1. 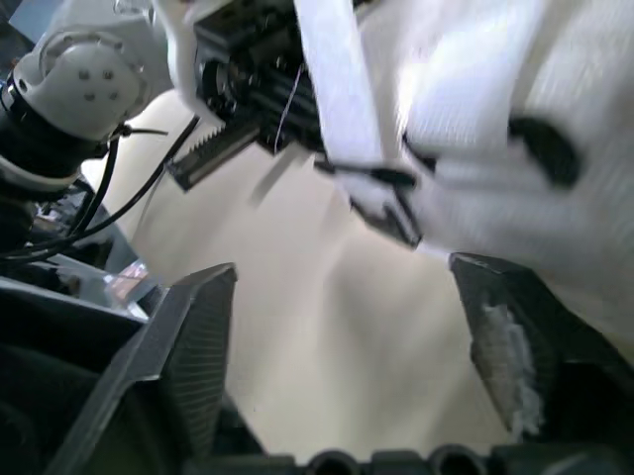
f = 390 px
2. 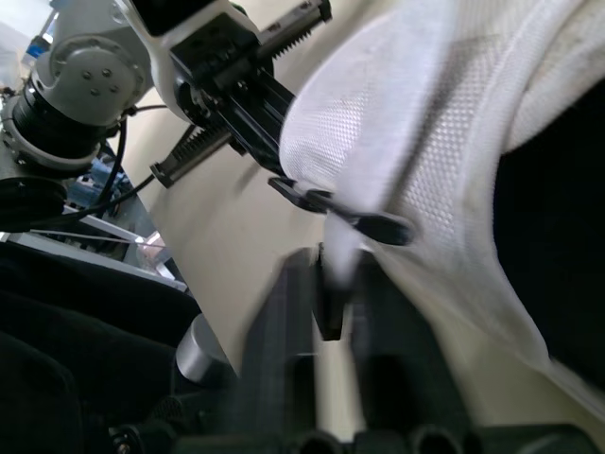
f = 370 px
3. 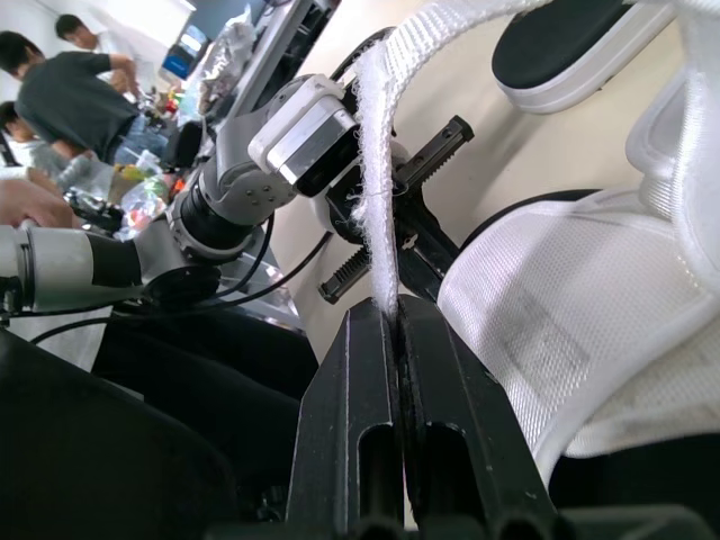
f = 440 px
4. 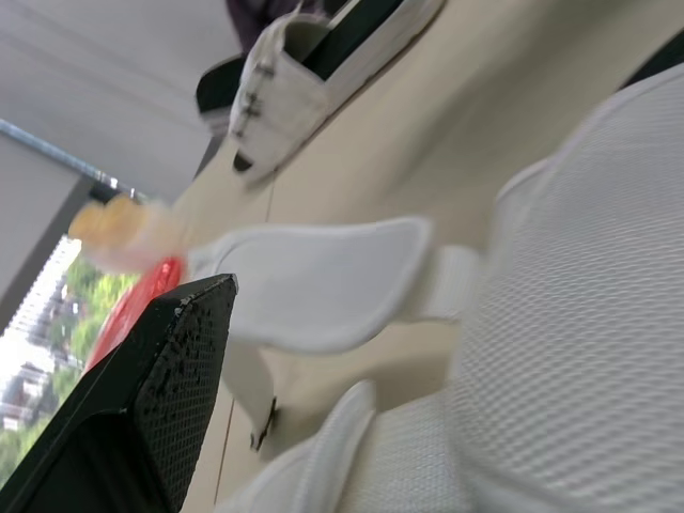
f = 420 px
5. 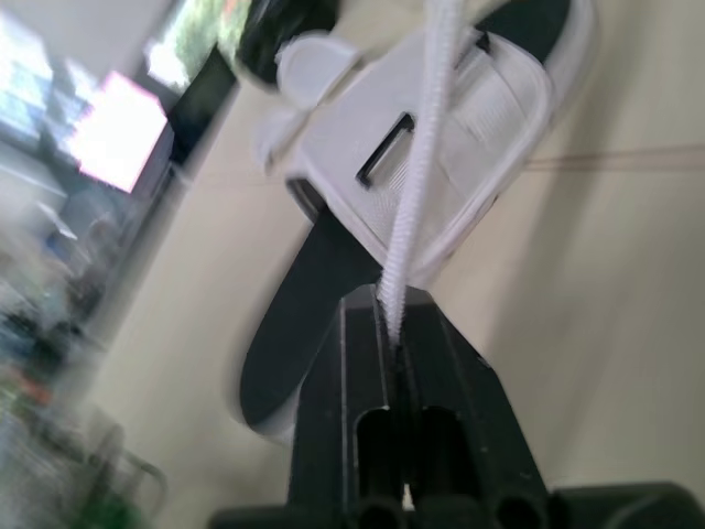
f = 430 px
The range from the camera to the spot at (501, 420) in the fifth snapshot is 6.3 cm.
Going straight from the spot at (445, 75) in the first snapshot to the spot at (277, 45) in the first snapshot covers 9.1 cm.
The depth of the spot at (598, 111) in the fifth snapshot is 16.3 cm.
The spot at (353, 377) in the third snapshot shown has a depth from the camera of 6.8 cm.
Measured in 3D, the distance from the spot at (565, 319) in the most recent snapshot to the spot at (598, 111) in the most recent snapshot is 8.5 cm.
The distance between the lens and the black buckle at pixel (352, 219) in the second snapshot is 8.1 cm.
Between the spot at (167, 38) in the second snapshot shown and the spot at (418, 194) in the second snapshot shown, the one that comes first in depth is the spot at (418, 194) in the second snapshot shown.
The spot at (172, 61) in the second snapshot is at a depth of 17.9 cm.
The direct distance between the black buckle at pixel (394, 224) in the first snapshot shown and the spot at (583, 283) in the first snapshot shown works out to 4.5 cm.
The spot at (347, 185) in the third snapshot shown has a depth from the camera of 22.7 cm.
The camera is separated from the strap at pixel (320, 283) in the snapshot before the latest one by 13.6 cm.
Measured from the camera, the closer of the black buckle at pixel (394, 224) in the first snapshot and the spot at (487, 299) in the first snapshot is the spot at (487, 299) in the first snapshot.
